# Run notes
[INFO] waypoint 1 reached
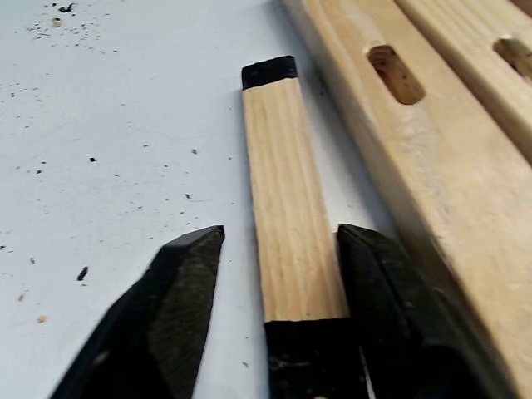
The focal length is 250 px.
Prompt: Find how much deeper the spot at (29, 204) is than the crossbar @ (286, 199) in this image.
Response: 2.5 cm.

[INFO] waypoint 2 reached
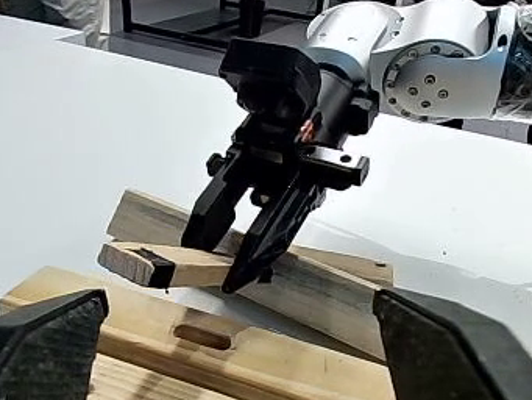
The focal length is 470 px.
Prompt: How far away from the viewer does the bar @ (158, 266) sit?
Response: 19.4 cm.

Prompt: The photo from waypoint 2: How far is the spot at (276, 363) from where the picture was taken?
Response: 22.5 cm.

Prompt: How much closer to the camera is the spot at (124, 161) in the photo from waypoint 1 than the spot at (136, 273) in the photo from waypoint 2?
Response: 6.9 cm.

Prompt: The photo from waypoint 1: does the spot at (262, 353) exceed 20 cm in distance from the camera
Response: No.

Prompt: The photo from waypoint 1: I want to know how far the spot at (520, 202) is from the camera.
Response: 7.3 cm.

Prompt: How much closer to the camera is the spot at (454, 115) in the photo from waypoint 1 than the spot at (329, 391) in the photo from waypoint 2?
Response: 12.8 cm.

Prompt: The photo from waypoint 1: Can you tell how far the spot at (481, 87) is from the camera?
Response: 9.1 cm.

